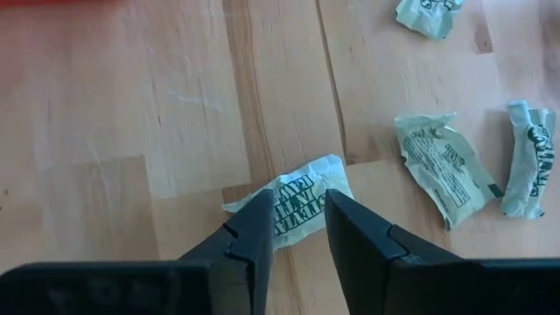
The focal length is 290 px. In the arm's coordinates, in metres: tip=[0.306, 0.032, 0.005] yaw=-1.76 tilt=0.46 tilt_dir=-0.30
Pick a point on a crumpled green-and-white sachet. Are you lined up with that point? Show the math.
Crumpled green-and-white sachet: pixel (294, 203)
Spot straight below the gripper: (303, 203)
Gap right in the image ≈ -0.003 m
Gap up in the image ≈ 0.000 m
Image right, in the arm's axes = (cos(yaw), sin(yaw)) = (cos(-1.76), sin(-1.76)) = (-0.188, -0.982)
Image up, in the arm's axes = (-sin(yaw), cos(yaw)) = (0.982, -0.188)
Move = gap right * image right + gap up * image up = -0.003 * (-0.188, -0.982) + 0.000 * (0.982, -0.188) = (0.001, 0.003) m
Target = tip + move = (0.306, 0.032) + (0.001, 0.003) = (0.307, 0.035) m
Length of the move = sqrt(0.001^2 + 0.003^2) = 0.003 m
Lined up (within 0.02 m)? 0.003 < 0.02, so yes
